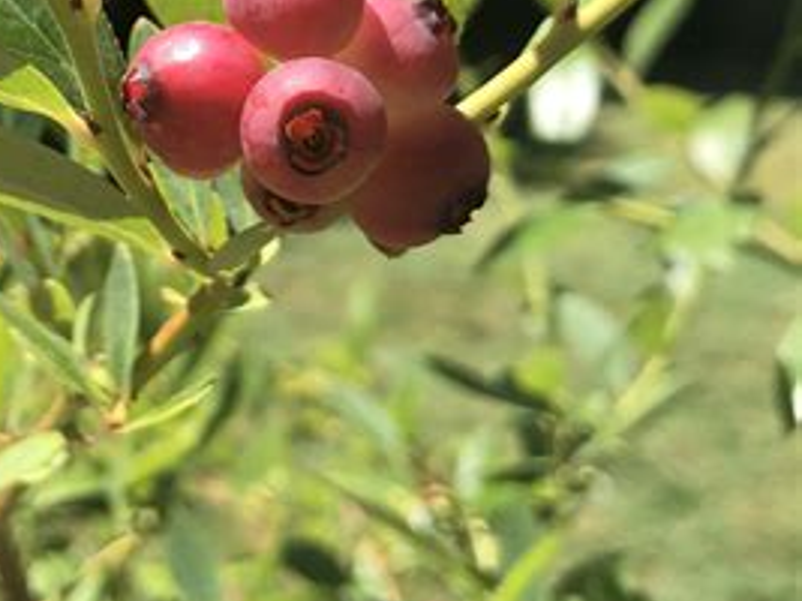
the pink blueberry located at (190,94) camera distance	10.0 in
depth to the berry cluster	9.5 in
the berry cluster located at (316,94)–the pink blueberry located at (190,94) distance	0.6 in
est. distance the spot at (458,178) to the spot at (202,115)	0.9 in
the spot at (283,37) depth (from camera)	9.8 in
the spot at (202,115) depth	10.0 in
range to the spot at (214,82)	10.0 in
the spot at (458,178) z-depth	9.9 in
